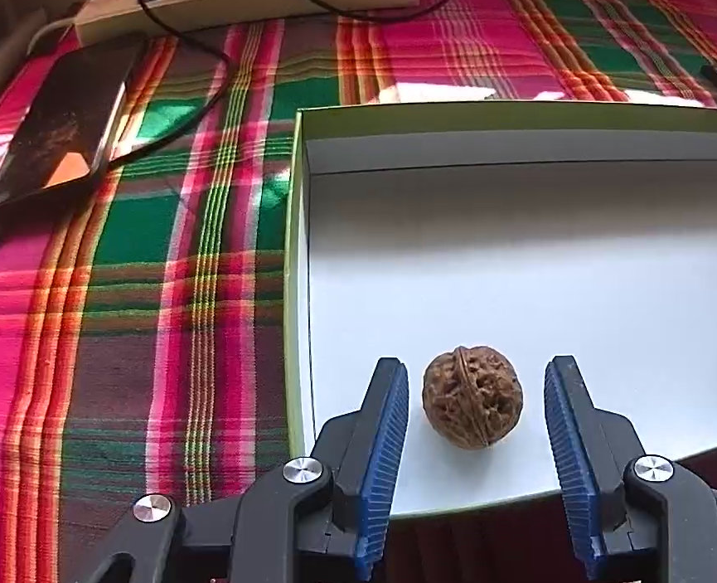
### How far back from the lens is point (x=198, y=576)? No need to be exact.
That's 3 inches.

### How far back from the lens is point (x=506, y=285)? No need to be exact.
That's 7 inches.

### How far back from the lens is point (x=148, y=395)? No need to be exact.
That's 7 inches.

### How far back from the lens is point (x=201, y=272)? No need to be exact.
That's 8 inches.

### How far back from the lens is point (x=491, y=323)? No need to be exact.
That's 7 inches.

